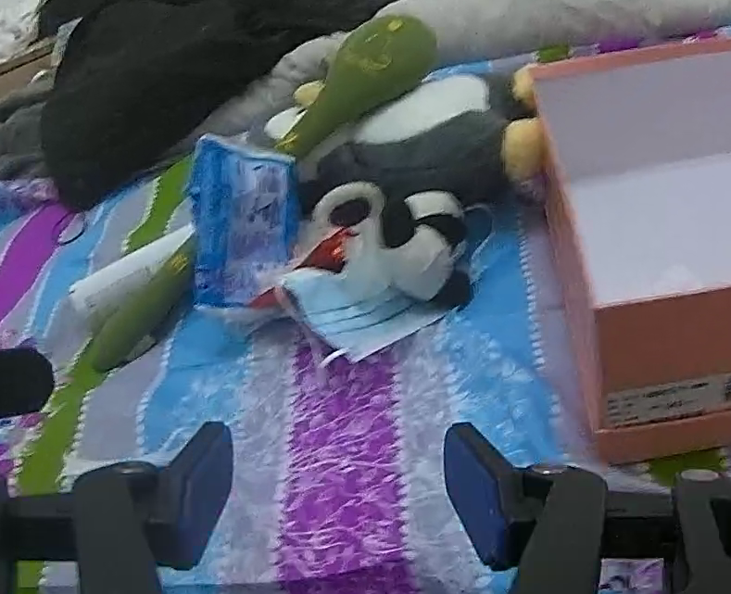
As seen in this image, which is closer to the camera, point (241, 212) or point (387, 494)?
point (387, 494)

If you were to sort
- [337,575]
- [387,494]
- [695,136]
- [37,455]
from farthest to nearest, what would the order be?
[695,136] > [37,455] > [387,494] > [337,575]

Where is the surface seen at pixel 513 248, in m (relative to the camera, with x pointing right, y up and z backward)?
(0.125, 0.040, -0.571)

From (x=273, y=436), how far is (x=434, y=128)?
0.957 ft

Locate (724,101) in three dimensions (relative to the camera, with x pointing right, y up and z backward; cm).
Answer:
(33.8, 17.9, -56.4)

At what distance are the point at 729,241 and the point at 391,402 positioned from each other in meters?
0.302

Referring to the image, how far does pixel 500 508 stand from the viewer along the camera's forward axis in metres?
0.095

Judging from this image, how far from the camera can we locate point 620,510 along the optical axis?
88 mm

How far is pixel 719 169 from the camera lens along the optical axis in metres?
0.578

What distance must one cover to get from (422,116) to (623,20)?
38.4 centimetres

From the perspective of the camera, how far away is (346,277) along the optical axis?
53.1 cm

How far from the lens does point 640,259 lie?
0.518m

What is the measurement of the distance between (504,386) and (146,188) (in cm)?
56.0

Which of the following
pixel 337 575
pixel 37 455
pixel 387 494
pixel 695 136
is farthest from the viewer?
pixel 695 136

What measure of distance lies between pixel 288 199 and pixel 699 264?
350mm

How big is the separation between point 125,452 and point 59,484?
58mm

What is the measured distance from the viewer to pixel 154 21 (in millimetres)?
851

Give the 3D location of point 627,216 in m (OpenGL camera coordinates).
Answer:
(0.227, 0.068, -0.564)

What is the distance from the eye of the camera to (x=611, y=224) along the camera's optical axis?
56.3 centimetres

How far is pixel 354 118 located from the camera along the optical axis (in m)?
0.628

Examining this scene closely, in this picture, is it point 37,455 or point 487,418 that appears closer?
point 487,418

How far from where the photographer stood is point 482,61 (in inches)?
32.36

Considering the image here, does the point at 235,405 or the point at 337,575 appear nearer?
the point at 337,575
